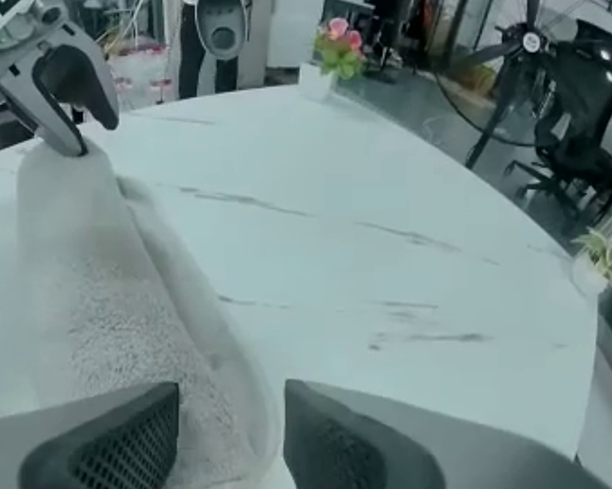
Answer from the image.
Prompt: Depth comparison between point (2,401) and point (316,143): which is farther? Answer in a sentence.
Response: Point (316,143) is more distant.

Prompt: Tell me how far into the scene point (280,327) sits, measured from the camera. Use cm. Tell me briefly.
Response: Approximately 19.2 cm.

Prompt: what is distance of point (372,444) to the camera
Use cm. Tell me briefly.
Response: Looks like 6.5 cm.

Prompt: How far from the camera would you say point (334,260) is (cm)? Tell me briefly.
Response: Somewhere near 25.0 cm.

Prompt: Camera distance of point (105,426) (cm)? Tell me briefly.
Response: Approximately 5.4 cm.

